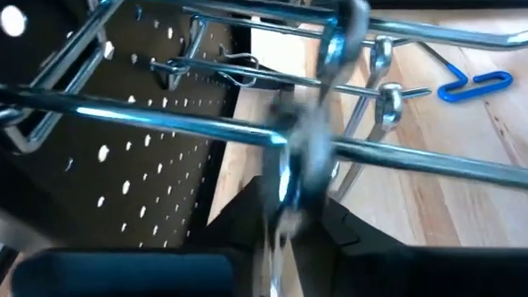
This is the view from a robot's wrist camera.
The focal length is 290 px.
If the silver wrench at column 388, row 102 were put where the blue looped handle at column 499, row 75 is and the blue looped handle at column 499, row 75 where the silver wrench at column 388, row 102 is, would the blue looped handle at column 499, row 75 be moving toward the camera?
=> Yes.
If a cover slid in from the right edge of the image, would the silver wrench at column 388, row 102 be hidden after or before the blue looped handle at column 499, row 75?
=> After.
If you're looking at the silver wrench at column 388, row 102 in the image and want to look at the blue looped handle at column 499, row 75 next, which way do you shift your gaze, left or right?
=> Right.
